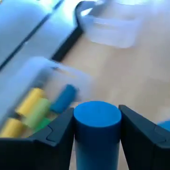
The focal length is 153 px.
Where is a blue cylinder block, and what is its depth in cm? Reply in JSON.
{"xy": [97, 128], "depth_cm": 8.1}
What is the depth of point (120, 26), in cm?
40.5
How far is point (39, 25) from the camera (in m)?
1.948
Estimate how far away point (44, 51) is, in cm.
169.5
